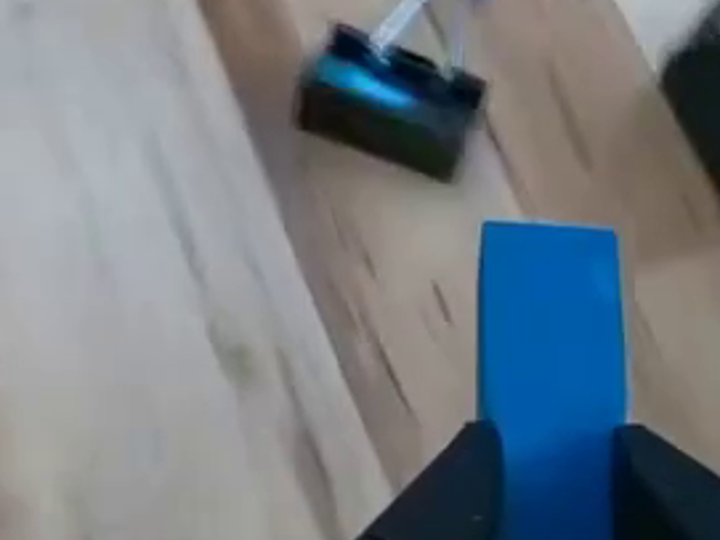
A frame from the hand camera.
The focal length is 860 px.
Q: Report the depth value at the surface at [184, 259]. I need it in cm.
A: 15.5 cm, roughly.
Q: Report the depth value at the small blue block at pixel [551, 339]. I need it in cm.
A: 10.8 cm, roughly.
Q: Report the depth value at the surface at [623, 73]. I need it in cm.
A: 18.1 cm, roughly.
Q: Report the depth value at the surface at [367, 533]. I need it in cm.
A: 7.5 cm, roughly.
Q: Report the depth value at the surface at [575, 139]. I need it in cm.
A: 17.3 cm, roughly.
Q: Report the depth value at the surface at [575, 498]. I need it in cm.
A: 9.8 cm, roughly.
